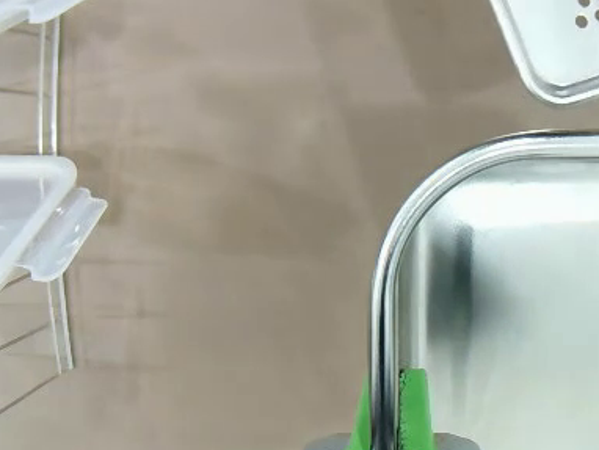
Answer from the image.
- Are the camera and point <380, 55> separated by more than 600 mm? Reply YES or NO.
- NO
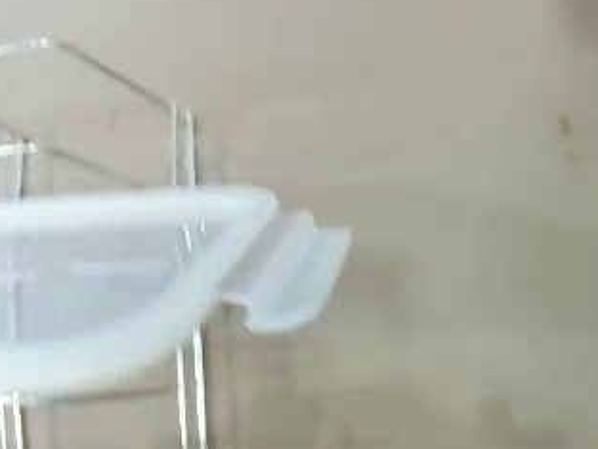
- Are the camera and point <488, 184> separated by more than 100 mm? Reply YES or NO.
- YES
